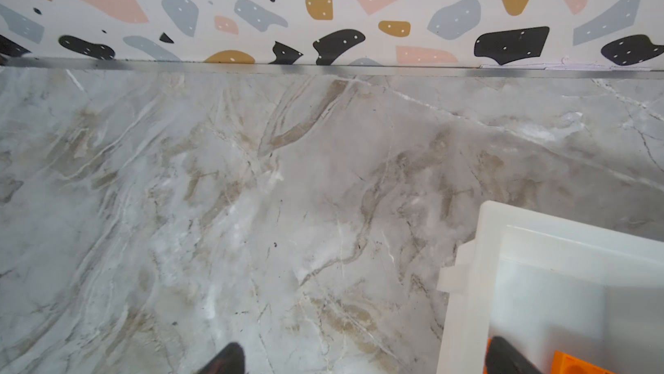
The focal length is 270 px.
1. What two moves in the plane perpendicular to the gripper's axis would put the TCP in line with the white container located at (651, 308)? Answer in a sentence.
The in-plane displacement from the gripper axis to the white container located at (651, 308) amounts to 0.161 m right and 0.029 m down.
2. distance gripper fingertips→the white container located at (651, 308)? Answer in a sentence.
Right now, the white container is 0.171 m from the gripper tips.
